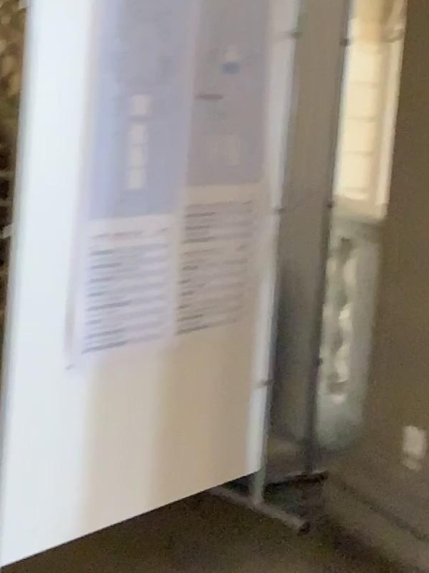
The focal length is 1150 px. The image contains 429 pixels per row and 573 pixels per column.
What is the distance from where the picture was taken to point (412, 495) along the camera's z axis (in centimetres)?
377

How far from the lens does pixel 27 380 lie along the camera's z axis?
316 cm

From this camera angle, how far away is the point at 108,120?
10.5ft

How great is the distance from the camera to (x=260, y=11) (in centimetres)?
369

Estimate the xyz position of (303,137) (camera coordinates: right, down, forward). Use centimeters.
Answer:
(33, -54, 420)

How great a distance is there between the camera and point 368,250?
449cm

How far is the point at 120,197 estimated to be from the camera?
10.8 feet

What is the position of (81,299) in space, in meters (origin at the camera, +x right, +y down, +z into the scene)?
(-0.37, 0.04, 3.25)

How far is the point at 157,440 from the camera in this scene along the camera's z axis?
146 inches

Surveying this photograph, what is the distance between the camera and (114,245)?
10.9 feet

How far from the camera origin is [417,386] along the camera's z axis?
3.75 metres
